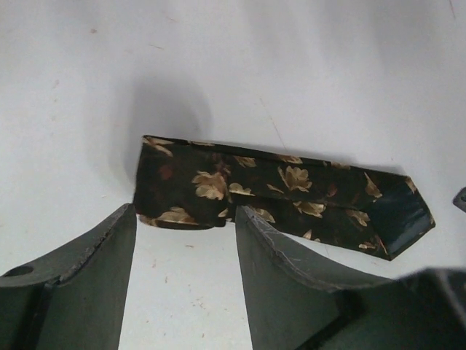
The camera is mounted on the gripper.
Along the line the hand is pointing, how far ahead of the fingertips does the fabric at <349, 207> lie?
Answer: Something like 7.5cm.
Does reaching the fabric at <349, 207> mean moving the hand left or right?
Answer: Right.
